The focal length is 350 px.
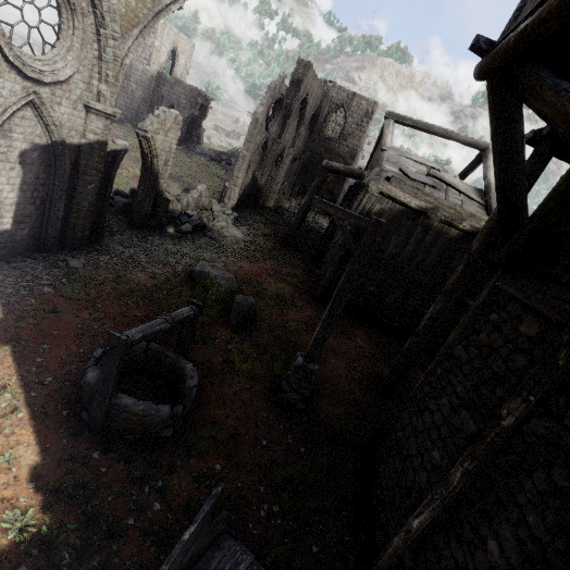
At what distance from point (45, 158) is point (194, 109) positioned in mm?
32474

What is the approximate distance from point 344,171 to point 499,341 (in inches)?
550

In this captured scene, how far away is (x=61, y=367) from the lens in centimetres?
693

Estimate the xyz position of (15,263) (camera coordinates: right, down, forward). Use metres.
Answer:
(-6.89, -0.52, 9.33)

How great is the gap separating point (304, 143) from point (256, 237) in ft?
51.0

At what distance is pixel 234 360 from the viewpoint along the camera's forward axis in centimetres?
872

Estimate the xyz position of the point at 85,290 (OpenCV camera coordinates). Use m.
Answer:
(-5.08, 0.18, 9.17)

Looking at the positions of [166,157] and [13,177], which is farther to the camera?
[166,157]

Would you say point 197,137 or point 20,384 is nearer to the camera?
point 20,384

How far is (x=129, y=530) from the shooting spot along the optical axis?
487 cm

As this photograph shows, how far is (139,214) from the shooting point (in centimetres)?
1376

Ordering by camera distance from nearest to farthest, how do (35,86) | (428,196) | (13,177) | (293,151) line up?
1. (35,86)
2. (13,177)
3. (428,196)
4. (293,151)

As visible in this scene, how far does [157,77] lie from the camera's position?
38.7m

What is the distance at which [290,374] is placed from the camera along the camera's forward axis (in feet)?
26.5

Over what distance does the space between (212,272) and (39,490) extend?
25.4 feet

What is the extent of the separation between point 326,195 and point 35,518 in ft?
110

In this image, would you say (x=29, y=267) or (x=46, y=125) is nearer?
(x=46, y=125)

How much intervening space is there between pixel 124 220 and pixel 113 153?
3629 millimetres

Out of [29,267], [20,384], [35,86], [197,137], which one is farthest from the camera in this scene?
[197,137]

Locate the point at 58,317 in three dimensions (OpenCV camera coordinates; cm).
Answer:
(-511, 75, 812)

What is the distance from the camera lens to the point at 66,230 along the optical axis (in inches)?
421

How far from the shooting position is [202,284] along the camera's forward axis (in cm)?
1146

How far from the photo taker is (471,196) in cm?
1383
